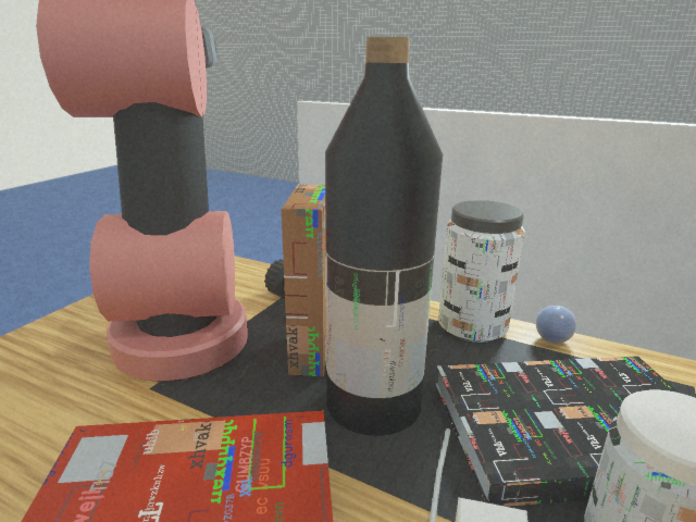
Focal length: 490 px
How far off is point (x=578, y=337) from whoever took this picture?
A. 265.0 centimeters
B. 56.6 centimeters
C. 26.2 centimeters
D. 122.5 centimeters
B. 56.6 centimeters
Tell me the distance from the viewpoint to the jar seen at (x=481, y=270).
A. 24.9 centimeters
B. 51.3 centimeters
B. 51.3 centimeters
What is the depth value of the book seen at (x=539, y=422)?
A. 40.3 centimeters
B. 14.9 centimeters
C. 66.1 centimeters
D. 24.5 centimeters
A. 40.3 centimeters
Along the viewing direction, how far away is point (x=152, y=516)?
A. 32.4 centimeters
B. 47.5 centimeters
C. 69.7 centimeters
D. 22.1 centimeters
A. 32.4 centimeters
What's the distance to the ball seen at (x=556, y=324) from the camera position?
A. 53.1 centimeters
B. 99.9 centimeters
A. 53.1 centimeters
